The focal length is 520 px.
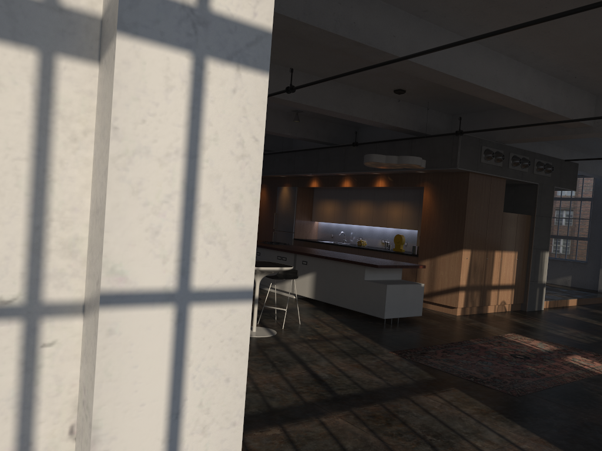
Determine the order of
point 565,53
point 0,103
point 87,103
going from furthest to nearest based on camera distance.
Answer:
point 565,53
point 87,103
point 0,103

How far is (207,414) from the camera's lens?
4.54 ft

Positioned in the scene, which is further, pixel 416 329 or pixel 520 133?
pixel 520 133

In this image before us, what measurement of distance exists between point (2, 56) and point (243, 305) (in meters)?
0.81

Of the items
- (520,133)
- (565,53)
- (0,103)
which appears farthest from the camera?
(520,133)

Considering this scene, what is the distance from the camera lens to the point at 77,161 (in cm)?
127

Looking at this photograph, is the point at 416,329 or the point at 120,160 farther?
the point at 416,329

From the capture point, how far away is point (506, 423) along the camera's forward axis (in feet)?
14.6

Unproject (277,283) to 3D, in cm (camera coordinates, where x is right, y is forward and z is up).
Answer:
(-94, 1080, -98)

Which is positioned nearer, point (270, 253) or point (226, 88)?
point (226, 88)

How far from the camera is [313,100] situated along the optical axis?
8576 millimetres

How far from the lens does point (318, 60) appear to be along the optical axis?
7.73 meters

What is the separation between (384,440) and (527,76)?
555cm

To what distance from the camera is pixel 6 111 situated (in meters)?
1.17

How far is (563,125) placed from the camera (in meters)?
8.56

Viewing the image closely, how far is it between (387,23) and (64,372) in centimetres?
519

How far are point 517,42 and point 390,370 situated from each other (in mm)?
4241

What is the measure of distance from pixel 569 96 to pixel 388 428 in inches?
244

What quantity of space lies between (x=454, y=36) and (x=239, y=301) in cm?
575

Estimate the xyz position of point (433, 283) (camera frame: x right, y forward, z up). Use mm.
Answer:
(2172, 10240, -915)

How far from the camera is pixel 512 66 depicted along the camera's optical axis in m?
7.01

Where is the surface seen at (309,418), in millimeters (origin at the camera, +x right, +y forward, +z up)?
(-110, 4240, -1480)

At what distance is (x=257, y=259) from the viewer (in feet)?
37.7
